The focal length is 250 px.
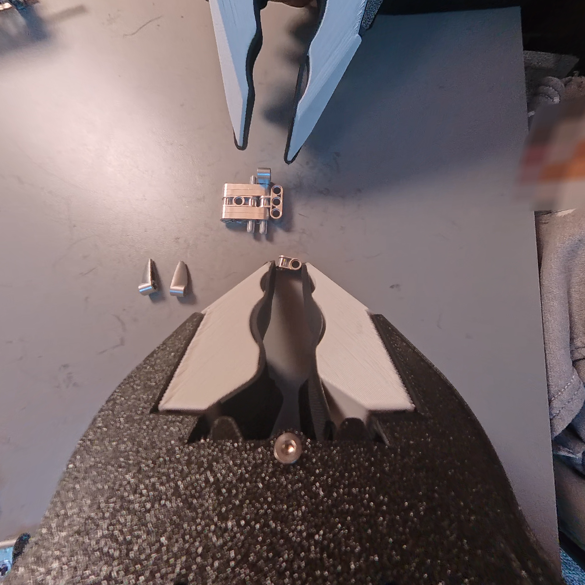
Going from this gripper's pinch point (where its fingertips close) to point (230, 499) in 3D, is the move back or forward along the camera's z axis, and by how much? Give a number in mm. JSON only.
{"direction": "back", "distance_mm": 108}

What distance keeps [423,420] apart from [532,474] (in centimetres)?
14.1

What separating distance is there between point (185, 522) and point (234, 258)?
132mm

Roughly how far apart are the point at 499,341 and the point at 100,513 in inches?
7.50

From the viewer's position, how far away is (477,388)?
0.143 metres

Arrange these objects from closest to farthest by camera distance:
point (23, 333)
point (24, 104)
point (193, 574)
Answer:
point (193, 574) < point (23, 333) < point (24, 104)

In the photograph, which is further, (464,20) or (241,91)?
(464,20)

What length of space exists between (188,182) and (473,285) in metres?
0.198

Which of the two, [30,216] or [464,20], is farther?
[464,20]

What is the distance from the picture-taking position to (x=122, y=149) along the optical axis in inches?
6.72

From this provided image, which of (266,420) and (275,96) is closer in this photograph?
(266,420)

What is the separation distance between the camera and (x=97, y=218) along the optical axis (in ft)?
0.531

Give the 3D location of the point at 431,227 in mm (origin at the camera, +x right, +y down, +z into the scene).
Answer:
(91, -43, 162)

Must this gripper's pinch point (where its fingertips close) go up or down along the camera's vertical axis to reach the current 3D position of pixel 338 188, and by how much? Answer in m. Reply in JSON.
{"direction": "up", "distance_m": 0.056}

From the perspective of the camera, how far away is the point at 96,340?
148 millimetres

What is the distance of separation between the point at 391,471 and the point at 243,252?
0.136 m

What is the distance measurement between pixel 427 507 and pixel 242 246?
145 mm

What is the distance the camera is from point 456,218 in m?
0.163

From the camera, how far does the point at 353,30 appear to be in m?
0.117

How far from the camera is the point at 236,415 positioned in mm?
68

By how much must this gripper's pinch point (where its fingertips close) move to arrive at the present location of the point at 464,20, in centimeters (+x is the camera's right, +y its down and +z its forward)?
(13.4, -19.7, 3.8)

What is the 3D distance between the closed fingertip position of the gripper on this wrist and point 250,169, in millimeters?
77

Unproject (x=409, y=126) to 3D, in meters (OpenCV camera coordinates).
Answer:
(0.084, -0.118, 0.175)

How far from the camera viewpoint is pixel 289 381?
5.68 inches

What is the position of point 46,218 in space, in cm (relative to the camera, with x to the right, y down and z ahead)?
(-16.2, -4.9, 16.1)

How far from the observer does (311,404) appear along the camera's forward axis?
0.141 meters

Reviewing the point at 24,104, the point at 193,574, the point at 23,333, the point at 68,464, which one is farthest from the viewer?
the point at 24,104
